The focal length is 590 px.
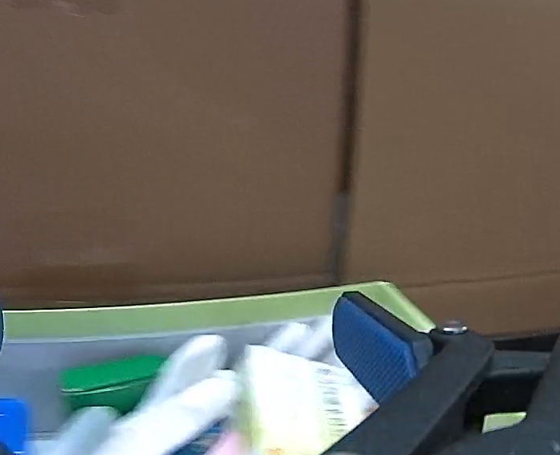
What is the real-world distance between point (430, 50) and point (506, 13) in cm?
6.7

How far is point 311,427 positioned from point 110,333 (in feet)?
0.404

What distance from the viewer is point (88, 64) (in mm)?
301

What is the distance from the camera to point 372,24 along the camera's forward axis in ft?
1.109

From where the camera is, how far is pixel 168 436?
259mm

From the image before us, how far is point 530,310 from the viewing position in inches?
17.50

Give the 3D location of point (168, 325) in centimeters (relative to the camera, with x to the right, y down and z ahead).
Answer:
(-6.2, 5.6, 32.7)

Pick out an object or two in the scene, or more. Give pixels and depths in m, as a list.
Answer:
- yellow medicine box (303, 401): 0.293 m
- green box (113, 374): 0.303 m
- gloves (175, 401): 0.279 m

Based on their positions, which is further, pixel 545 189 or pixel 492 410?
pixel 545 189

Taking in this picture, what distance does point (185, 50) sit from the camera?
0.314m

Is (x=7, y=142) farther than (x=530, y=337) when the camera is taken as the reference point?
No

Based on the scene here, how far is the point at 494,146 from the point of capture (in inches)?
15.27

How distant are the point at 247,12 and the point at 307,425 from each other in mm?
223

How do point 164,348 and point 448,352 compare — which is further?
point 164,348

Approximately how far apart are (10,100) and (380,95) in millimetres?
218

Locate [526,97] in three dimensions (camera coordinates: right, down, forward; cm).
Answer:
(17.5, -8.4, 38.3)

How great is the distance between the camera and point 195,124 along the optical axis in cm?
33.0

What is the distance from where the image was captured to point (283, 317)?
1.142 ft
